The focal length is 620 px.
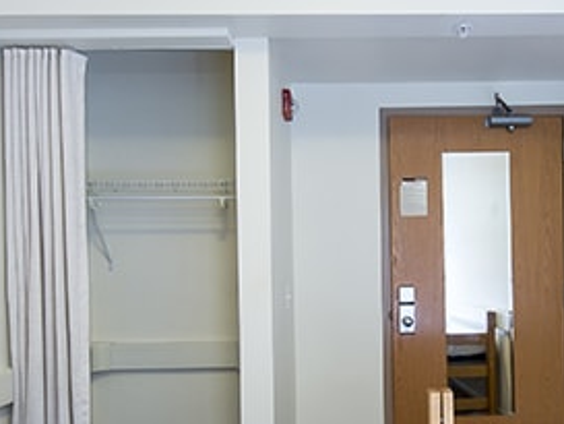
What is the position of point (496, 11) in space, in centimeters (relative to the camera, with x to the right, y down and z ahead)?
(76, -69, 217)

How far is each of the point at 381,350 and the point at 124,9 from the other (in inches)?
76.7

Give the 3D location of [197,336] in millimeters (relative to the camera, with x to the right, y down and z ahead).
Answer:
(-424, 663, 3305)

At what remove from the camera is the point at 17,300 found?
8.17 feet

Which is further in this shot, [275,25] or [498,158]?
[498,158]

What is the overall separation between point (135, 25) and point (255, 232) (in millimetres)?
856

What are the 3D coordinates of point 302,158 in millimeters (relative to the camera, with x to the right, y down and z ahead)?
(130, -267, 3306)

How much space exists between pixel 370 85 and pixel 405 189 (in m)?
0.57

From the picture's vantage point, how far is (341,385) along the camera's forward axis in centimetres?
317

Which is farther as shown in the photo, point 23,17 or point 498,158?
point 498,158

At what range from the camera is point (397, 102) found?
327 centimetres

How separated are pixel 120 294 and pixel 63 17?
1.50 m

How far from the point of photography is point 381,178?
325 cm

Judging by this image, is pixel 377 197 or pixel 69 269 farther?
pixel 377 197

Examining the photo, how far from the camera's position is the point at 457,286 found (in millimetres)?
3177

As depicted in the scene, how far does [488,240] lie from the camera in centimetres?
318

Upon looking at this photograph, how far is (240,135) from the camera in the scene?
252 cm

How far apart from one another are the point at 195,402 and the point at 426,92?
203cm

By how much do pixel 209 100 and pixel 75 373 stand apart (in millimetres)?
1558

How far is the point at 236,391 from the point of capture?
3.24 m

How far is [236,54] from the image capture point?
2.53m
